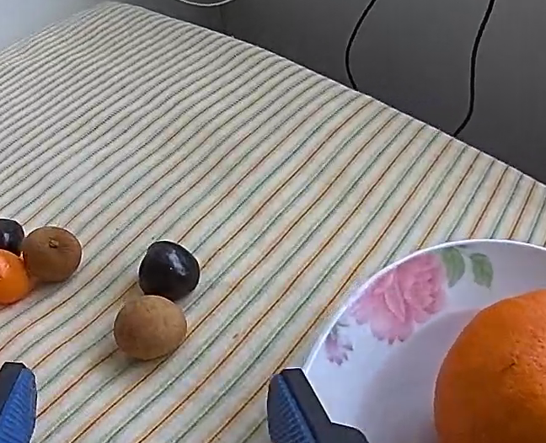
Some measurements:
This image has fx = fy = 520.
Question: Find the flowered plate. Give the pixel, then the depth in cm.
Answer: x=380, y=303, 19 centimetres

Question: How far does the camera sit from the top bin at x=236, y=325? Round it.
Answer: not found

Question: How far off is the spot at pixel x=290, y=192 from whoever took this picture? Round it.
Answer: 27 centimetres

